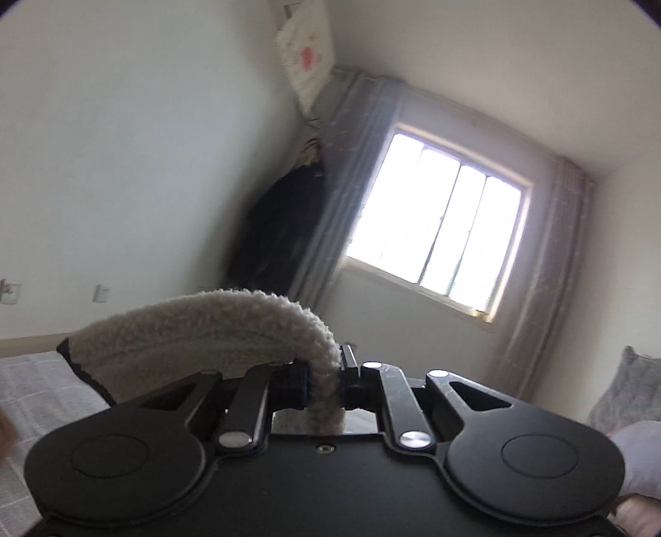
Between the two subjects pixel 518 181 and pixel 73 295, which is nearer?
pixel 73 295

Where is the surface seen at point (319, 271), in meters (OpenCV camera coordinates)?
(-0.029, -0.051, 2.277)

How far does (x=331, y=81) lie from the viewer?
7.743ft

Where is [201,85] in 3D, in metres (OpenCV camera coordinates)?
(-0.577, -0.914, 1.159)

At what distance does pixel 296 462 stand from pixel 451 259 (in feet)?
8.638

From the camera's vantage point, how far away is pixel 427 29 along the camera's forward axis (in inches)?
58.98

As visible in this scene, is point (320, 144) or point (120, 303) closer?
point (120, 303)

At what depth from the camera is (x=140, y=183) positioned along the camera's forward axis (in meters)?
1.127

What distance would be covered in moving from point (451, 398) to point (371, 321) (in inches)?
92.11

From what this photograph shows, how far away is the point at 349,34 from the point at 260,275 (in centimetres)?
204.1

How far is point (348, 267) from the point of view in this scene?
241.2 cm

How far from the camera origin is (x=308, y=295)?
2.276 meters

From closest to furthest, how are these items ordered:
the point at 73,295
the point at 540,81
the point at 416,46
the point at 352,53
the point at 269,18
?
the point at 73,295, the point at 269,18, the point at 540,81, the point at 416,46, the point at 352,53

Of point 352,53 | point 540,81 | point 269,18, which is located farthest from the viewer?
point 352,53

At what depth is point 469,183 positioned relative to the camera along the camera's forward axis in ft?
7.978

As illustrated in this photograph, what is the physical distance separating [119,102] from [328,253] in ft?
5.690

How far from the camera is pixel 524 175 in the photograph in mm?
2205

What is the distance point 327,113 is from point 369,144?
18.83 inches

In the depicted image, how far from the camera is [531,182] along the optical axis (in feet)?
7.178

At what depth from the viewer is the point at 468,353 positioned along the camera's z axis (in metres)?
2.217

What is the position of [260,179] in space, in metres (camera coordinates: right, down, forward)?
(-0.444, -0.699, 2.068)

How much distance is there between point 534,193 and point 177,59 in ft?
9.160

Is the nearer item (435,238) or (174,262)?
(174,262)
